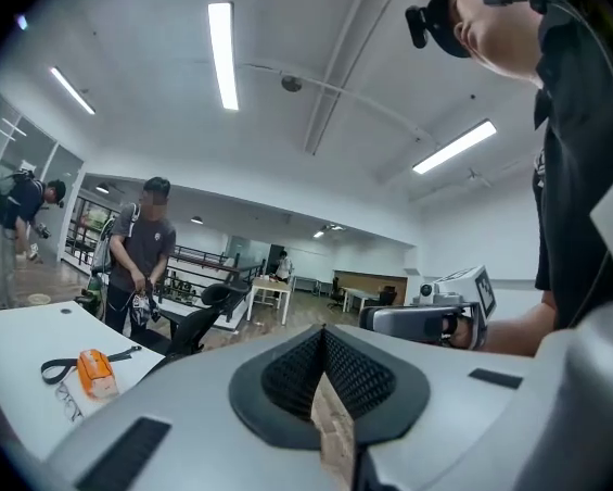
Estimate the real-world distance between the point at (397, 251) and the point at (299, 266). Roughly 3.20 metres.
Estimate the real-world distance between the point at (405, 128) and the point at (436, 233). Roughly 2.29 metres.
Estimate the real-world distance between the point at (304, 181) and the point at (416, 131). Roughly 2.06 metres.
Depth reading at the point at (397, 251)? Maybe 4.20 metres.
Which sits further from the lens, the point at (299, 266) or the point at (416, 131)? The point at (299, 266).
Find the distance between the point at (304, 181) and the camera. The depth is 2.93 metres.
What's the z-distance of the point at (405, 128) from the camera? Roughly 1.88 metres.
